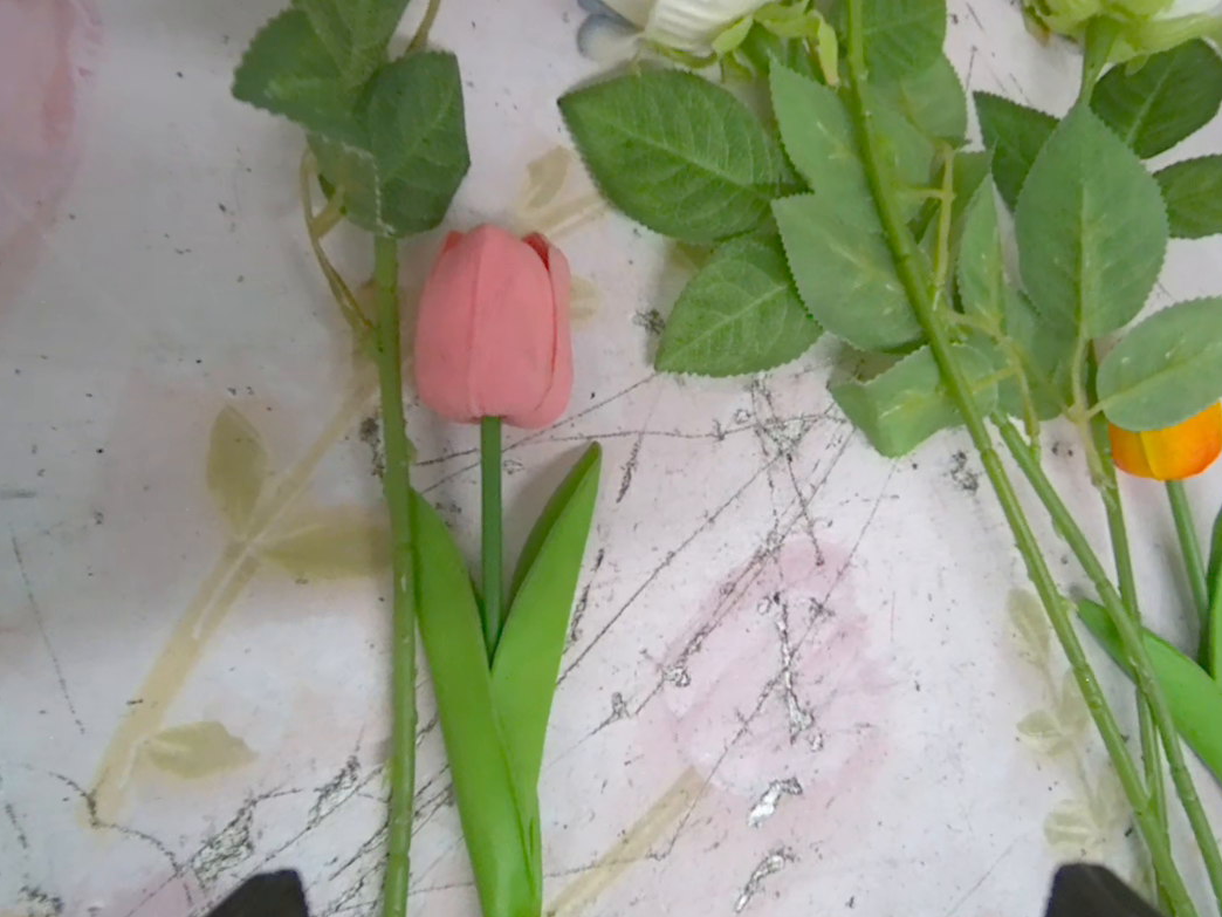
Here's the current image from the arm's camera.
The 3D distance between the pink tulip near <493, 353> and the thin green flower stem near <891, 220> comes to 12 cm.
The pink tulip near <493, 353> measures 3 cm across.
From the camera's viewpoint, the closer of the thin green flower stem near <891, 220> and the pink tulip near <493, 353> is the pink tulip.
